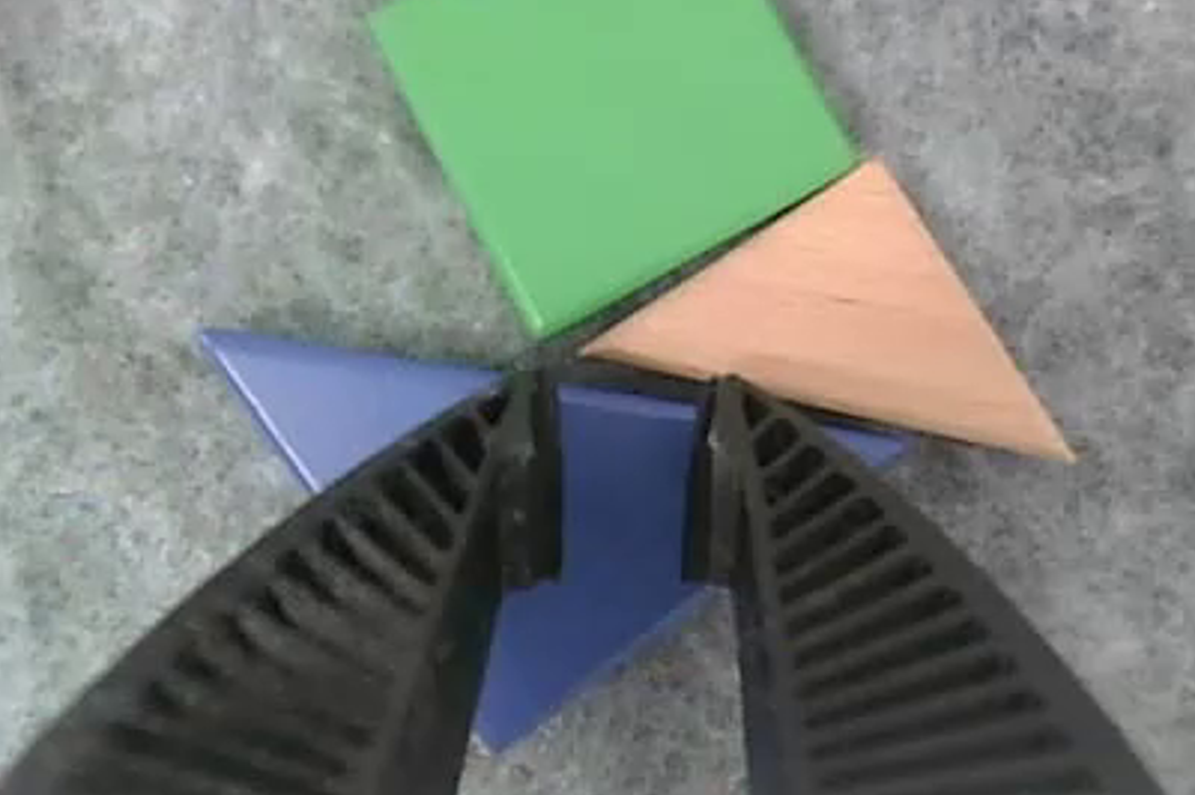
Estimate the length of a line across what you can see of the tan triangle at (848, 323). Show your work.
Actual size ≈ 2.4 cm
Endpoints: (829, 408), (885, 169)
Apparent size = √((885 - 829)² + (408 - 169)²) = 245 px
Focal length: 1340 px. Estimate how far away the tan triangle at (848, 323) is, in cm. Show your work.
Distance = focal length × actual size / apparent size = 1340 × 2.4 / 245 = 13.1 cm
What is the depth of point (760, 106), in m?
0.13
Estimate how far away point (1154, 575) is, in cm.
13.9
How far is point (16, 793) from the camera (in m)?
0.08
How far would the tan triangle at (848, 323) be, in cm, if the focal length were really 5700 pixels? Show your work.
Distance = focal length × actual size / apparent size = 5700 × 2.4 / 245 = 55.8 cm
